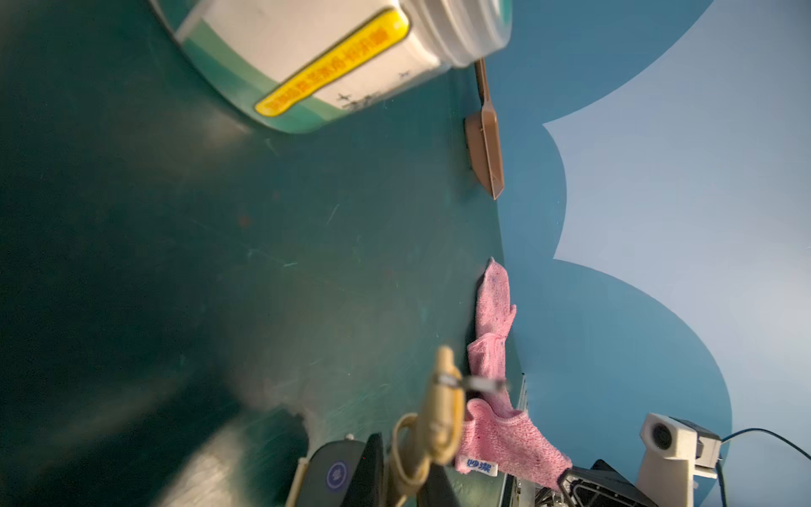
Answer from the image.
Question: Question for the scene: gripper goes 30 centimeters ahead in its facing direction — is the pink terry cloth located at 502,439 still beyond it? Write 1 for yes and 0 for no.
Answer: 0

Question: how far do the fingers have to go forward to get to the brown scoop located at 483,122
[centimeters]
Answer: Roughly 29 centimeters ahead of the tips.

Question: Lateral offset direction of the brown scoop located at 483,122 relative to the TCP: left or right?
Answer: It's right for the brown scoop located at 483,122.

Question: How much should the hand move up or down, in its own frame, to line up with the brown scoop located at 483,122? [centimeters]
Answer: Move the gripper 9 centimeters up.

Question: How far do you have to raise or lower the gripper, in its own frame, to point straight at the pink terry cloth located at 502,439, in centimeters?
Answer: Move the gripper 16 centimeters down.

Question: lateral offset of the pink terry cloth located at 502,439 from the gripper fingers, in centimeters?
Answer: Close to 10 centimeters to the right.

